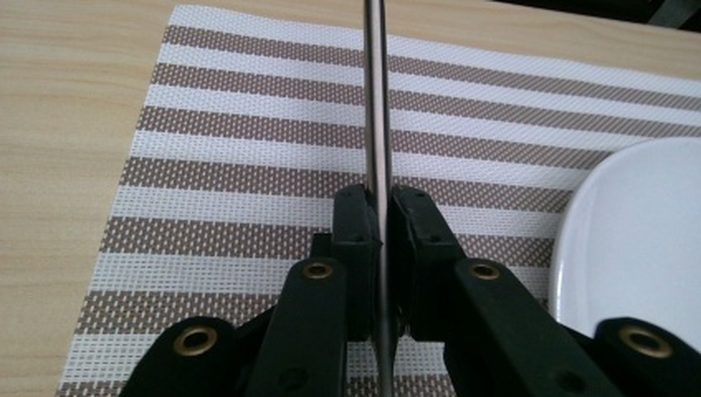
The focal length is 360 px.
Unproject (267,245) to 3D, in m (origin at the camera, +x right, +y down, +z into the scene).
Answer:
(-0.026, 0.015, 0.114)

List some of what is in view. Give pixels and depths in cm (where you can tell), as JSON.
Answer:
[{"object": "white plate", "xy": [645, 230], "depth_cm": 13.4}, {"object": "striped placemat", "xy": [248, 166], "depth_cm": 12.6}, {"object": "thin metal utensil", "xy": [374, 100]}]

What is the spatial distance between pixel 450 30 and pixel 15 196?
0.193 metres

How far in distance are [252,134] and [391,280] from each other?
7.7 cm

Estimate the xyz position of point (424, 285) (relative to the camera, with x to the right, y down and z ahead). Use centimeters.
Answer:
(1.6, 1.9, 7.8)

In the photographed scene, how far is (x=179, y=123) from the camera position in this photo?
13.0 cm

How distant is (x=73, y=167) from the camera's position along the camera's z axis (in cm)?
11.5

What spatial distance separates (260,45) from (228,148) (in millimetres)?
57

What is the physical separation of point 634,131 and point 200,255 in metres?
0.201

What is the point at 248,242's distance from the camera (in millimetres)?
113

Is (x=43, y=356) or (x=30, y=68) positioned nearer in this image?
(x=43, y=356)

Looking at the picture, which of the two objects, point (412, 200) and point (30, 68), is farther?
point (30, 68)

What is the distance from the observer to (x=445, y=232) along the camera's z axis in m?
0.081

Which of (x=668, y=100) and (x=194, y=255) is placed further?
(x=668, y=100)

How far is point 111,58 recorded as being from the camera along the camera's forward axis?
13.9cm

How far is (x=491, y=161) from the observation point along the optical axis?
147 mm

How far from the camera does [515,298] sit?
0.063 m

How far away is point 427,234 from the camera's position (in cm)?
8.0
